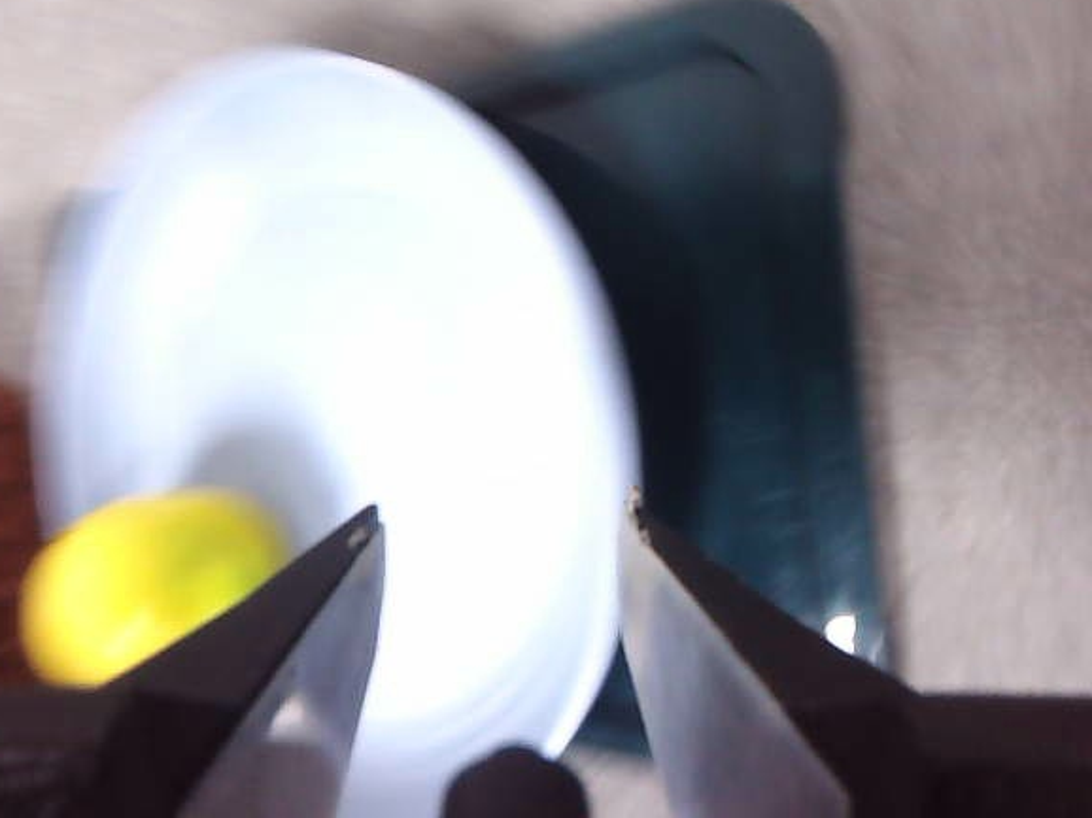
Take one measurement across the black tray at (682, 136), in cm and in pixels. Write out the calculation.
Actual span ≈ 12.6 cm
Edges: (620, 26), (877, 583)
Span in pixels = √((877 − 620)² + (583 − 26)²) = 613 px
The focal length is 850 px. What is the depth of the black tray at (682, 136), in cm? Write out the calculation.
Distance = focal length × actual span ÷ span in pixels = 850 × 12.6 ÷ 613 = 17.5 cm
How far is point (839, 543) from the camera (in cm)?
16.8
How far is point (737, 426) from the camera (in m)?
0.179
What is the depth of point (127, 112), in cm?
29.8
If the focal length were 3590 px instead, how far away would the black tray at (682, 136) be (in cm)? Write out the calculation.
Distance = focal length × actual span ÷ span in pixels = 3590 × 12.6 ÷ 613 = 73.8 cm
